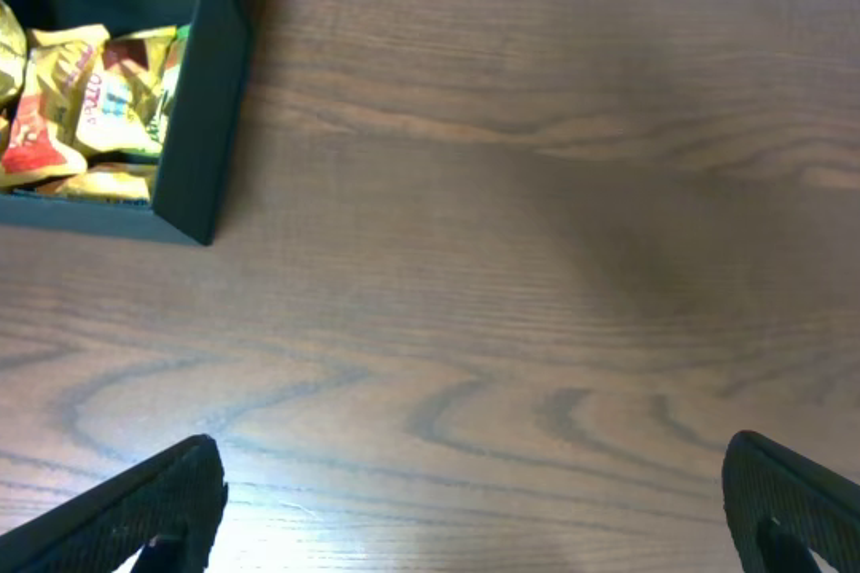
Prompt: If I pad the canvas so the container located at (177, 217) ends up centred, which side needs no padding, left or right?
Response: right

Prompt: Which way must the camera pan, right or left, for the container located at (177, 217) to leave the frame without ever passing the middle?
Response: right

Prompt: Should the gripper head right in the camera's view if it wants to get sideways closer to the yellow crinkly snack packet located at (40, 156)?
Response: no

